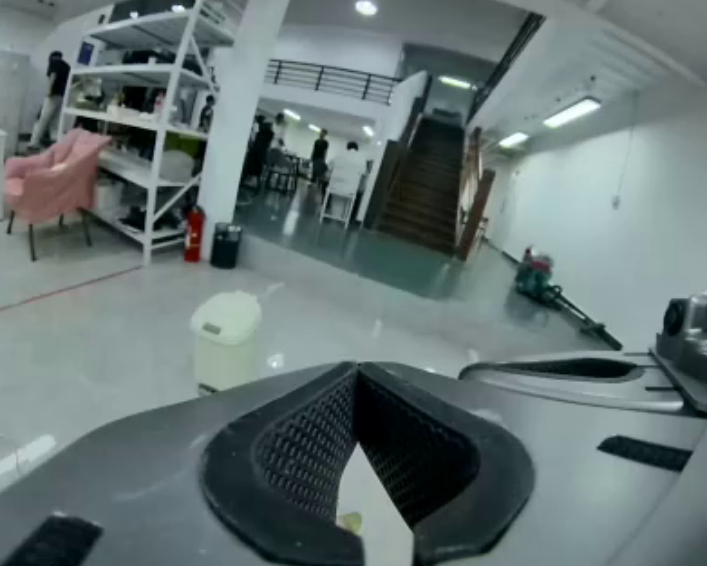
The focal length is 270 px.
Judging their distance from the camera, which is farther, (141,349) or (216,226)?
(216,226)

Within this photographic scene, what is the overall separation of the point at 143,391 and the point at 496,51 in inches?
347.95

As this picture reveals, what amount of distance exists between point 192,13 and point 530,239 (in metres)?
5.052

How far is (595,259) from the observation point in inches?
93.58

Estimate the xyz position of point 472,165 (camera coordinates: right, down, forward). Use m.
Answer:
(2.150, -2.029, 4.326)

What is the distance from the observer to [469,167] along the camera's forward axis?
4.584 m

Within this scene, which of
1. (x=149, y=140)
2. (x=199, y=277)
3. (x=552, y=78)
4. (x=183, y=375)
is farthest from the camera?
(x=149, y=140)

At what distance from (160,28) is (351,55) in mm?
6804

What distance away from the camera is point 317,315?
189.8cm

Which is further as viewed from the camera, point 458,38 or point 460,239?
point 458,38

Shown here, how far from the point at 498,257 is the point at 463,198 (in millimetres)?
1201

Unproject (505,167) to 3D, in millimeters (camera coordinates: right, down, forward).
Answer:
(3520, -2536, 5414)

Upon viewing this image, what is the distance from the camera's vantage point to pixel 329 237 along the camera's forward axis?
276.0cm

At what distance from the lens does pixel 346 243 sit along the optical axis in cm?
273.0

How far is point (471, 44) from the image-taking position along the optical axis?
512.5 cm

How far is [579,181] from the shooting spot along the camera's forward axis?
9.319ft

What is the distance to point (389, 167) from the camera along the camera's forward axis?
3.583 m

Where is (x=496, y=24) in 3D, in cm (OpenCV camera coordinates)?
(373.3, -631.9, 452.1)

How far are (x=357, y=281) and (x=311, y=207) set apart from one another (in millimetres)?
2419

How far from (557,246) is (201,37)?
4.609 meters

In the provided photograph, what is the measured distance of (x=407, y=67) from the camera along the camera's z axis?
6076 millimetres

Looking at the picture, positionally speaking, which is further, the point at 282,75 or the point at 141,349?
the point at 282,75

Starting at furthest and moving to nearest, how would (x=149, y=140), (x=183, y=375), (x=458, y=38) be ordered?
1. (x=458, y=38)
2. (x=149, y=140)
3. (x=183, y=375)
